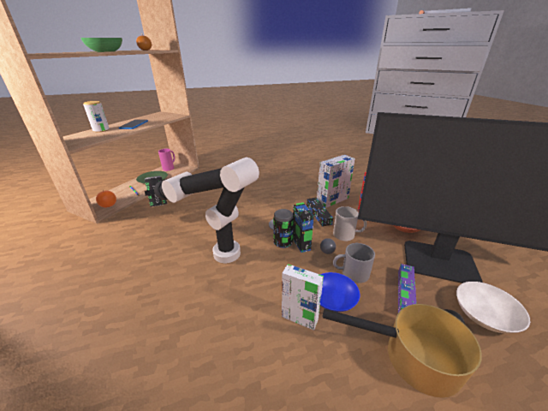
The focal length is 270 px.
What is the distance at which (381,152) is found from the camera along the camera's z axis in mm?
806

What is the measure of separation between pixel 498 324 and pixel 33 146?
2822 millimetres

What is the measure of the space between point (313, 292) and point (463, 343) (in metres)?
0.366

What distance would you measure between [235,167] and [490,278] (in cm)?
88.5

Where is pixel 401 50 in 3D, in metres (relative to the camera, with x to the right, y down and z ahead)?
(0.861, -1.046, 1.811)

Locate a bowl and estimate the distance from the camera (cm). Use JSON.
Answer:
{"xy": [338, 292], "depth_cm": 81.7}

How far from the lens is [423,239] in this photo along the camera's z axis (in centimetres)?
103.9

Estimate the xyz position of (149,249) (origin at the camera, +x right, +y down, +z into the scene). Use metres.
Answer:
(-0.464, 0.164, 0.997)

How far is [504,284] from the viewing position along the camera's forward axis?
84.4 cm

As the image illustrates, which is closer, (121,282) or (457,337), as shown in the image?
(457,337)

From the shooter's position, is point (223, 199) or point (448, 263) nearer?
point (223, 199)

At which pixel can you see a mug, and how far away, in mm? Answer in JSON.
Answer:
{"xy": [346, 224], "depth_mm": 995}

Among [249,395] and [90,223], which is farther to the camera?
[90,223]

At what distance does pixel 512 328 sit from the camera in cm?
69.6

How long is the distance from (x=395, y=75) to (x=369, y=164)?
150.8 centimetres

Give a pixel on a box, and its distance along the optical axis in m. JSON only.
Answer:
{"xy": [335, 180], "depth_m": 1.189}

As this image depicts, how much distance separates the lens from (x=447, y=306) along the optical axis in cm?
77.7

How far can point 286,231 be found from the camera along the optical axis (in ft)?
3.132

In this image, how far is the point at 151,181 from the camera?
3.506 ft

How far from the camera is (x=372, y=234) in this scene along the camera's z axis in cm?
106.9
